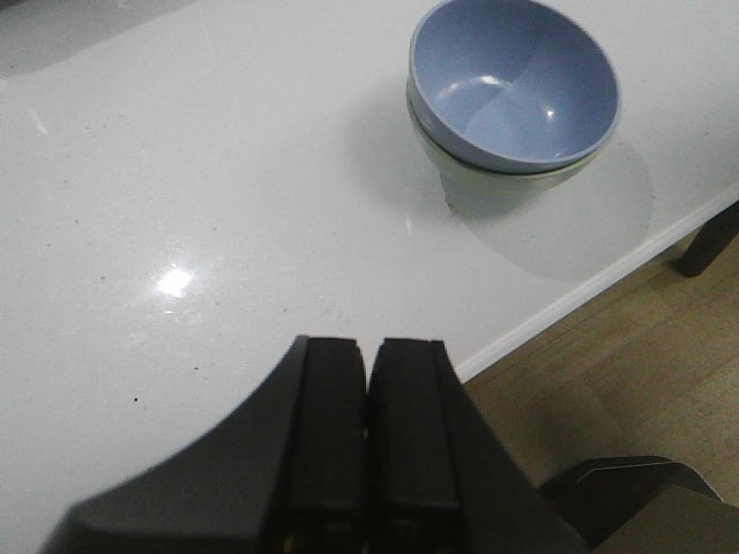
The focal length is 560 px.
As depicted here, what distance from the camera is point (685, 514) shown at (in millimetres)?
745

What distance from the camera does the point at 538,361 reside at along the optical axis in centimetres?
113.7

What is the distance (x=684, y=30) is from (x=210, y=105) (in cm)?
37.7

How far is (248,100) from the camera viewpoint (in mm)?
438

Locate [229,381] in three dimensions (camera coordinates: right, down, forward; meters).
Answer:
(-0.084, 0.077, 0.338)

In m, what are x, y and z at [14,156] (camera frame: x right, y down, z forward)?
(-0.265, -0.071, 0.424)

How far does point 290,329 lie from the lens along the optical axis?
1.152ft

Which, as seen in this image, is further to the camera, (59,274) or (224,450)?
(59,274)

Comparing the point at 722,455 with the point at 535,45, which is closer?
the point at 535,45

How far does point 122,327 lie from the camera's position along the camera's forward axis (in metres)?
0.357

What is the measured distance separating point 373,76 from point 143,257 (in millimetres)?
219

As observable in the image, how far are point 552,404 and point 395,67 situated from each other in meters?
0.852

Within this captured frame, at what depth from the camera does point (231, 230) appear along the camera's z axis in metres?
0.386

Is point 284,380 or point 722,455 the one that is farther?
point 722,455

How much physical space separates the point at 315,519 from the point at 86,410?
1.026 ft

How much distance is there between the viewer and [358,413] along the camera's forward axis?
0.296ft

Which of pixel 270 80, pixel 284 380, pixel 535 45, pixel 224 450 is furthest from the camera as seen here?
pixel 270 80

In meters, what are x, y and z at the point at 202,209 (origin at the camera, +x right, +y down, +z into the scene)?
(-0.117, -0.029, 0.394)

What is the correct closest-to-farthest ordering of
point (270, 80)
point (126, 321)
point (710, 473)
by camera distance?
point (126, 321) < point (270, 80) < point (710, 473)

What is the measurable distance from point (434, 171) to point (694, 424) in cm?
95.2

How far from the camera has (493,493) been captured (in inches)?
2.86

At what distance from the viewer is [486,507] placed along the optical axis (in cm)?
7.0

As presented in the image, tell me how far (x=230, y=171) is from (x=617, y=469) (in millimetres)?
849
